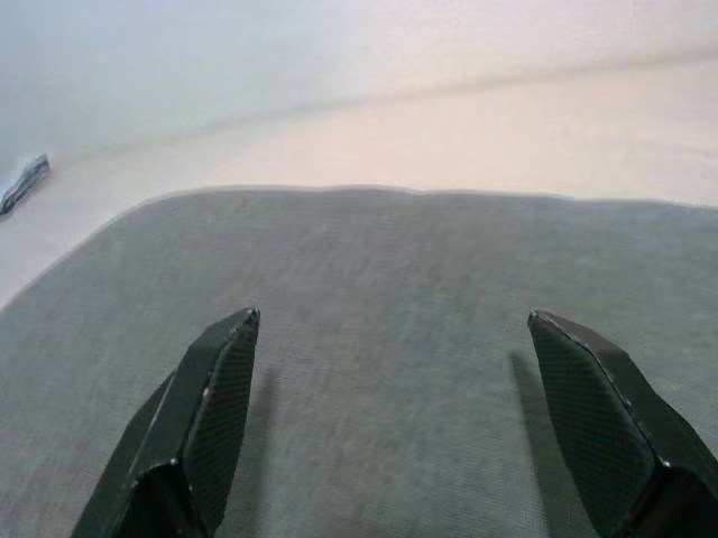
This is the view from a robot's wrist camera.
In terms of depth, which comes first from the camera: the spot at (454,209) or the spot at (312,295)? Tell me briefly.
The spot at (312,295), by the look of it.
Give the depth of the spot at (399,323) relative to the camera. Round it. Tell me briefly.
About 6in.
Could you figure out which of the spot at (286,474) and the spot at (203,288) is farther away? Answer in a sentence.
I'd go with the spot at (203,288).
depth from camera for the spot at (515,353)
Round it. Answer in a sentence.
That's 5in.
